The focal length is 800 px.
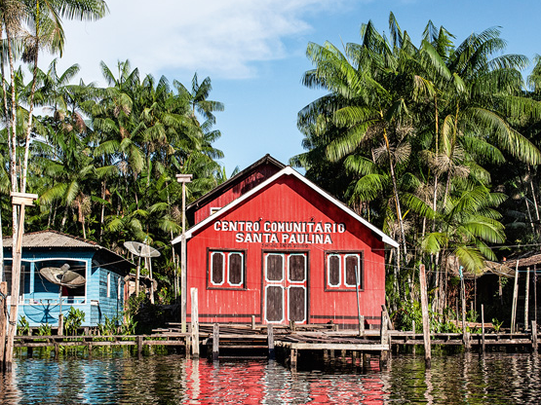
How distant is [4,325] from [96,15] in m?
16.3

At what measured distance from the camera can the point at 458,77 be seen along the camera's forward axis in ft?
122

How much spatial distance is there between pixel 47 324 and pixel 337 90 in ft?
56.9

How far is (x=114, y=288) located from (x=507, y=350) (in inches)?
787

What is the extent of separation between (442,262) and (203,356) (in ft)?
44.1

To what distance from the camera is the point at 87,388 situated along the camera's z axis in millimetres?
18788

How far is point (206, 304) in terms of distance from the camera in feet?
106

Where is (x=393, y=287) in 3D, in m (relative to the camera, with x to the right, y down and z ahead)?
(5.82, 4.04, 37.78)

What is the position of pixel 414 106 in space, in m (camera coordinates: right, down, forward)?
(7.15, -4.75, 39.64)

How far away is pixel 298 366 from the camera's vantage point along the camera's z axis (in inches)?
1008

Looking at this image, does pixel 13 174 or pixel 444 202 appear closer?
pixel 13 174

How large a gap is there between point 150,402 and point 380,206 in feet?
88.9

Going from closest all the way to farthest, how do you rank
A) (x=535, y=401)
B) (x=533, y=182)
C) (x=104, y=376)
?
1. (x=535, y=401)
2. (x=104, y=376)
3. (x=533, y=182)

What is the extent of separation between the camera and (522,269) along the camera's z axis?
40522mm

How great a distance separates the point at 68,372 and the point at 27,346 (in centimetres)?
603

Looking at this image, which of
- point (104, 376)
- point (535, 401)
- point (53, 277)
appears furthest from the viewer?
point (53, 277)

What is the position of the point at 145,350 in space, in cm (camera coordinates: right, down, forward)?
(-479, 571, 3082)

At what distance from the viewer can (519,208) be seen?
60.9 meters

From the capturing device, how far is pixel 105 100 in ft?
175

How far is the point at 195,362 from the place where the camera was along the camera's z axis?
2615cm

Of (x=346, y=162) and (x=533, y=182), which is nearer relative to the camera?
(x=346, y=162)

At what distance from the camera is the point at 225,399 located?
1668 cm

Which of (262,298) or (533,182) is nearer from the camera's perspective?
(262,298)
